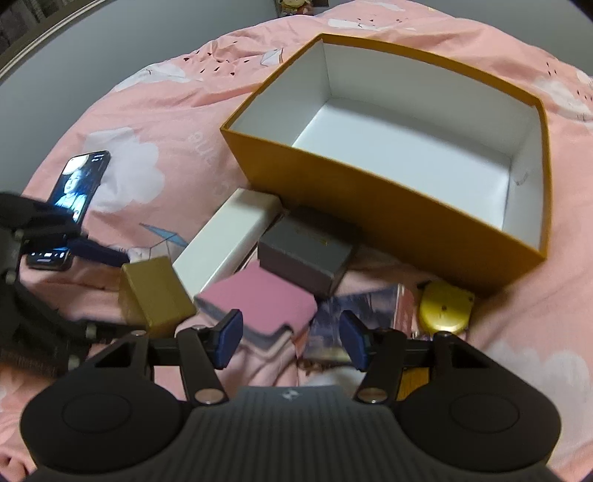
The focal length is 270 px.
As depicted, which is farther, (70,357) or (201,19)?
(201,19)

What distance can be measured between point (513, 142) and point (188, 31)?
1.65 meters

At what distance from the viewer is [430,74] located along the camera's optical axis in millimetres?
263

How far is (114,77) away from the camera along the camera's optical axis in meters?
0.96

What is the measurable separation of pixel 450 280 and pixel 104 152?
42.1cm

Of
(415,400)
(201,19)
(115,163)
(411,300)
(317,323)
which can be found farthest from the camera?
(201,19)

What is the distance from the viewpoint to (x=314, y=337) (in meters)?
0.23

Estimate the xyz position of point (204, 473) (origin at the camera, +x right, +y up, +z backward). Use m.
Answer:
(-0.015, -0.038, -0.034)

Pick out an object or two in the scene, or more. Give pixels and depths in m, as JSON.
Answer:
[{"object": "round yellow disc", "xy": [445, 308], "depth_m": 0.232}]

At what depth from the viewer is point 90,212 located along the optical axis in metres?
0.24

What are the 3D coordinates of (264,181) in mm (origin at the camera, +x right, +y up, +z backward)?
(-28, 76, -299)

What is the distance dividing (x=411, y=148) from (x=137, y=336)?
0.36 metres

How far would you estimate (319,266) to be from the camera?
232 millimetres

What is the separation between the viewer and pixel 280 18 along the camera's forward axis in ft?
1.70

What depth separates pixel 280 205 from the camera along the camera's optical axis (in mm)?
314

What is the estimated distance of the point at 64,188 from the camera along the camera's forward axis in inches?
9.71

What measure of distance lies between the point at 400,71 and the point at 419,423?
1.243ft

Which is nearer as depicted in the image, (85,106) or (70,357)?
(70,357)
